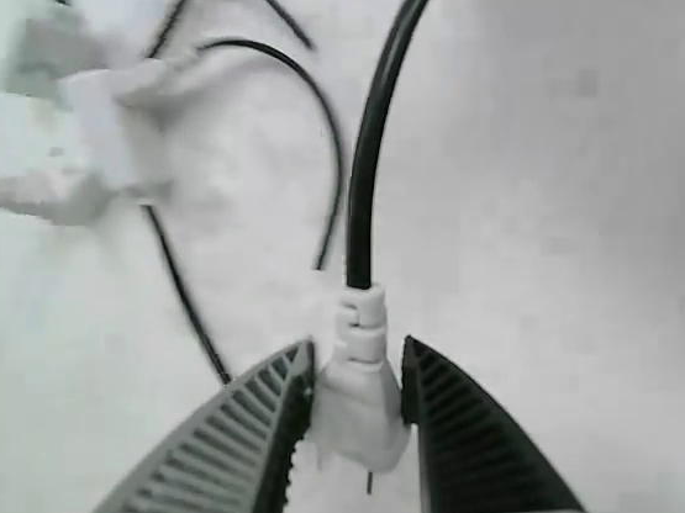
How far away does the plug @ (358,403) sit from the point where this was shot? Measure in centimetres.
About 12.0cm.
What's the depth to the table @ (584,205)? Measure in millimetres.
About 181mm.
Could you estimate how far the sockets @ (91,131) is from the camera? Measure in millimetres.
About 226mm.
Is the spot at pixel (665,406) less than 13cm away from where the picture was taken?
Nope.
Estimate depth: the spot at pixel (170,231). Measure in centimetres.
About 24.2cm.
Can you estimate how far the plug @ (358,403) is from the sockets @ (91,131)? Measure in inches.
About 6.7in.
